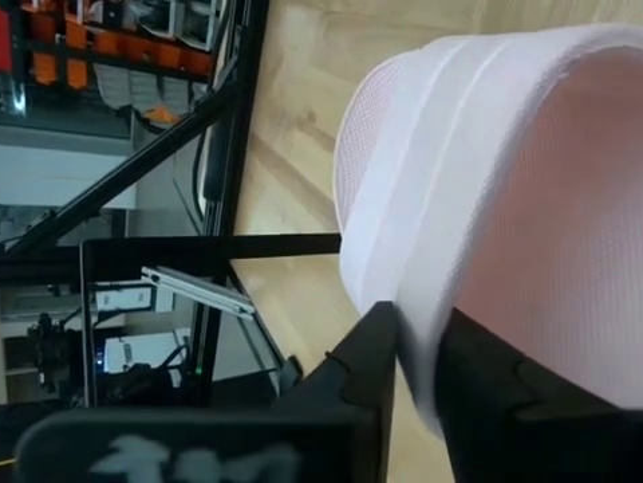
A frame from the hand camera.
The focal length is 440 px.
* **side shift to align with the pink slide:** right by 0.052 metres
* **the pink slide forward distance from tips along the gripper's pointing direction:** 0.037 metres
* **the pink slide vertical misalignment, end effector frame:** up by 0.026 metres
